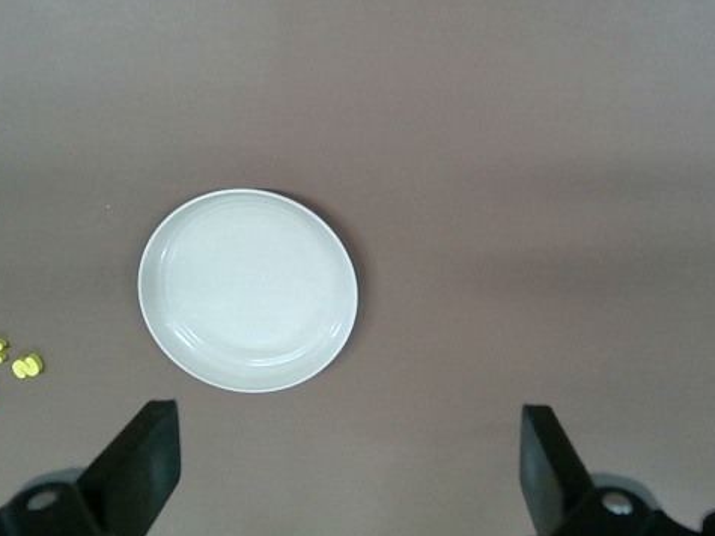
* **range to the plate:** 54.8 cm
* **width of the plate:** 19.9 cm
